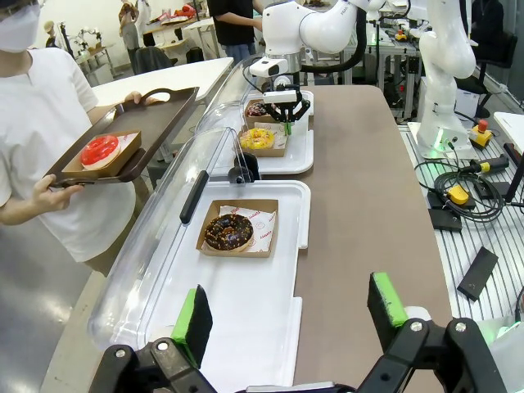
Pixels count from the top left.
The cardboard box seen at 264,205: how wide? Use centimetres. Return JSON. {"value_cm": 14.9}
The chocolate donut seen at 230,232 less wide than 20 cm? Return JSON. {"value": true}
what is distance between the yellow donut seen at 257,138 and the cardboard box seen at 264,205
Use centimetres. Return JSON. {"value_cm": 23.6}
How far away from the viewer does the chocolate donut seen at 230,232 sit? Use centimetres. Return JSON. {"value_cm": 55.3}
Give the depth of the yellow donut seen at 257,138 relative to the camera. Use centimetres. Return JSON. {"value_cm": 76.5}
